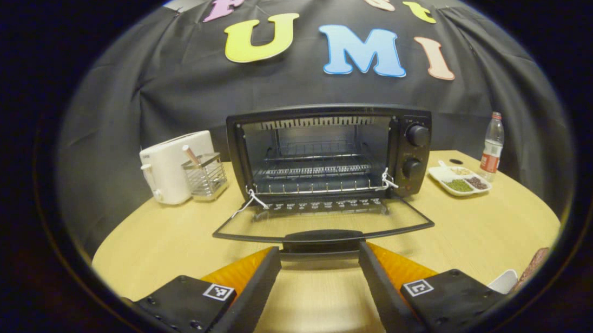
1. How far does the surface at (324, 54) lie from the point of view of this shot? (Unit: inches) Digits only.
21.4
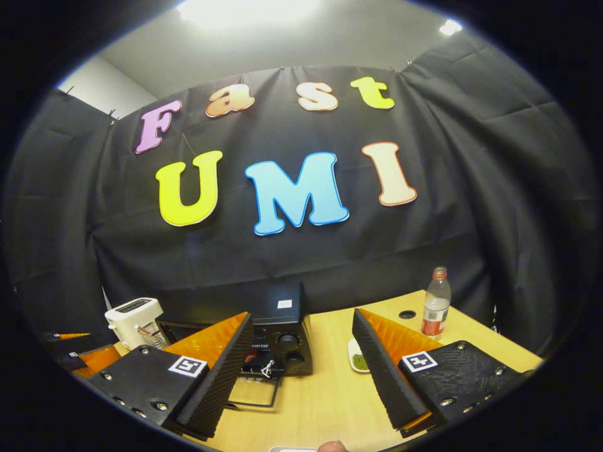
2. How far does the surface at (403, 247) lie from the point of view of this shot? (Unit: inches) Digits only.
26.3
